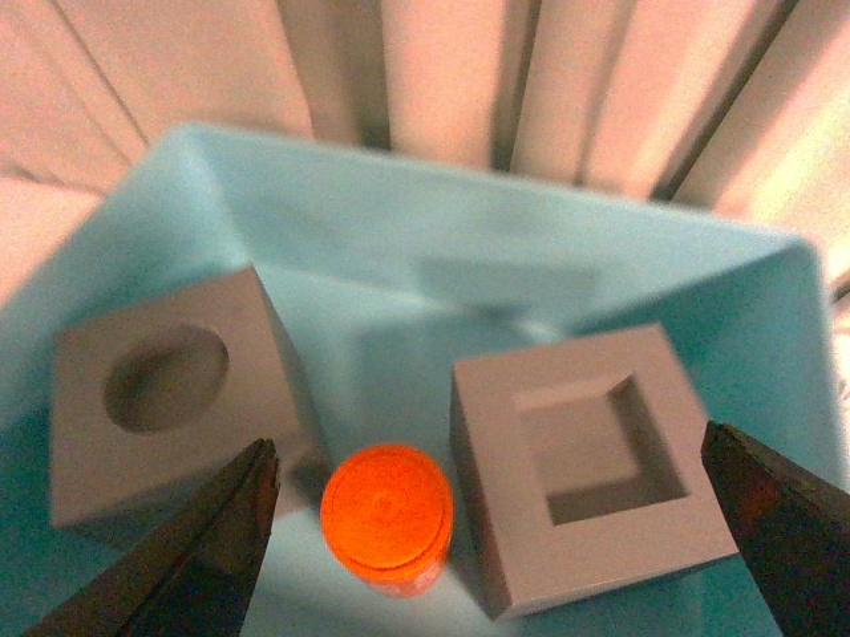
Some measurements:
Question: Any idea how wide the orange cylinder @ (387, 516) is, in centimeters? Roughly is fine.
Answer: 5 cm

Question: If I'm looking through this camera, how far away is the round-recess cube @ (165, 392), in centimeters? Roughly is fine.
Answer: 22 cm

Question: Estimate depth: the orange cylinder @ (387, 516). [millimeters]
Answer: 178 mm

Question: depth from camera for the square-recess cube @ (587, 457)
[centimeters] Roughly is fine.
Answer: 20 cm

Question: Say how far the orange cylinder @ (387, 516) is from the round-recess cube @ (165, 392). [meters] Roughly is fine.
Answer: 0.11 m

